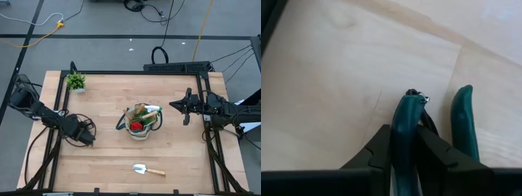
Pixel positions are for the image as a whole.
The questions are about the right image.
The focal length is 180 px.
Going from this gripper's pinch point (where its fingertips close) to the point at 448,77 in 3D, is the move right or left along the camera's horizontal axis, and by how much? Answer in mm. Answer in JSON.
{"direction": "right", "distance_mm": 29}

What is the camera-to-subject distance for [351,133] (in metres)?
0.100

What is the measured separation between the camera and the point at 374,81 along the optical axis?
10.3 cm

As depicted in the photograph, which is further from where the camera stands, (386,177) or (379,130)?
(379,130)

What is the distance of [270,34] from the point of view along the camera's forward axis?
99 mm

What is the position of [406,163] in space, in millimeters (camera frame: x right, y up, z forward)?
(7, -32, 85)

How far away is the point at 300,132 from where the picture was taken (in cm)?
9.8

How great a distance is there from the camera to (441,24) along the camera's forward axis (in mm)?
108

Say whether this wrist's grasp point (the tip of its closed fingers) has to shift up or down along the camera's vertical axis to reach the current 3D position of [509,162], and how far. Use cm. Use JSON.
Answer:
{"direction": "down", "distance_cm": 1.8}

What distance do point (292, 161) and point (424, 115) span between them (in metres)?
0.080

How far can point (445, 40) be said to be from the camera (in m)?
0.108

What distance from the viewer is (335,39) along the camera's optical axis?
10.3cm

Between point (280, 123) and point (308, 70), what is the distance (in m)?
0.034

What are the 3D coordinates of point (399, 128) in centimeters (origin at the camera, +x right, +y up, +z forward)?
(0.4, -1.5, 8.6)

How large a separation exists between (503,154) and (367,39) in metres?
0.106

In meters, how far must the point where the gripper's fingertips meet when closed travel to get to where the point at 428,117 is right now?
0.020

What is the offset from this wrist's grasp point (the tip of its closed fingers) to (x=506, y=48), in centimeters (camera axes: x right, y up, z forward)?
(6.6, 5.1, 0.1)

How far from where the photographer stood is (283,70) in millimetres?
99

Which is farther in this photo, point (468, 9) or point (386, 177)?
point (468, 9)

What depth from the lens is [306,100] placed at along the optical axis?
99 millimetres

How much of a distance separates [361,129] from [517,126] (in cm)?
9.4

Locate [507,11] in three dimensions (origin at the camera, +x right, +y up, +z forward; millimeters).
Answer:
(72, 54, 112)

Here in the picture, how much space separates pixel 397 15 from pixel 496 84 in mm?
73

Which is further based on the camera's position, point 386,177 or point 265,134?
point 265,134

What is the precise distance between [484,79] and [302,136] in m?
0.113
